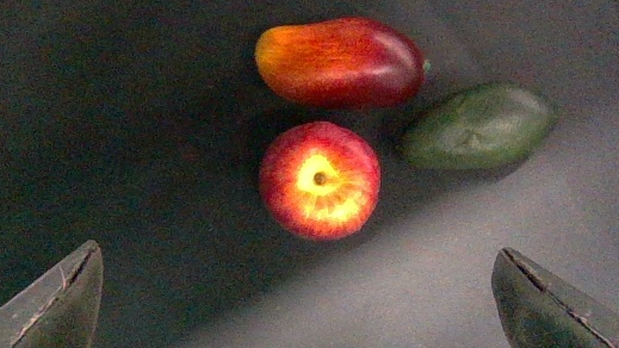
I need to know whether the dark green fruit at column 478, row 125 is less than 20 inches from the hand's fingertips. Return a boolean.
True
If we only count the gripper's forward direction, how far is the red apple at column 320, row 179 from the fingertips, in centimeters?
16.7
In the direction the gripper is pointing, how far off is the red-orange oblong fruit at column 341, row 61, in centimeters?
24.5
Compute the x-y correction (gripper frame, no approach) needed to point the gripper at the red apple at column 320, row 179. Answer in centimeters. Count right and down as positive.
[2.9, 8.7]
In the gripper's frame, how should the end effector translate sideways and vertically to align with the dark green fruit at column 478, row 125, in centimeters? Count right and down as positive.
[13.1, 6.4]
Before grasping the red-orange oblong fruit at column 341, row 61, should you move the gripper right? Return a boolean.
True
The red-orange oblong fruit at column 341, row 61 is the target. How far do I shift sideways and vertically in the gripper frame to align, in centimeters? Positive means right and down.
[5.0, 3.9]
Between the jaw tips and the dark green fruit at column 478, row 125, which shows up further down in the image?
The jaw tips
